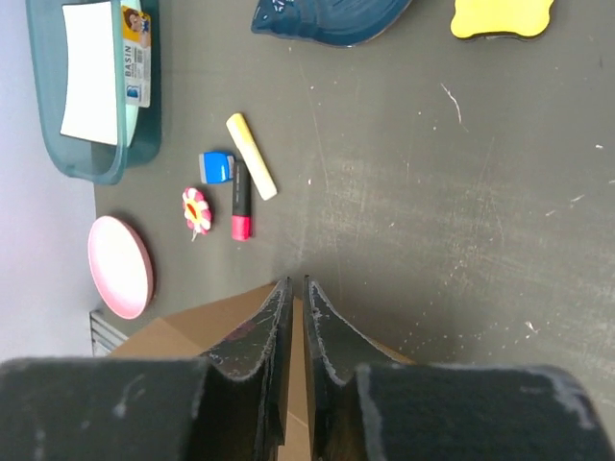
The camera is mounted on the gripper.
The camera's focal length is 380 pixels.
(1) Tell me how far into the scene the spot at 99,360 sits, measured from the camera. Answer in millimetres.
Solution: Roughly 34 mm from the viewpoint.
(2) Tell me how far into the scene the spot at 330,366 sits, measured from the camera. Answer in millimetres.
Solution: Roughly 69 mm from the viewpoint.
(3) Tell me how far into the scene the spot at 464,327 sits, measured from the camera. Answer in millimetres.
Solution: Roughly 381 mm from the viewpoint.
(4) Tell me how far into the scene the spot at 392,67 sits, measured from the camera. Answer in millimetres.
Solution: Roughly 371 mm from the viewpoint.
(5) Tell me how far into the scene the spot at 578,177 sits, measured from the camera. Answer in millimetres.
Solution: Roughly 303 mm from the viewpoint.
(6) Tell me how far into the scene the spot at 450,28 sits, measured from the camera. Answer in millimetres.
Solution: Roughly 335 mm from the viewpoint.
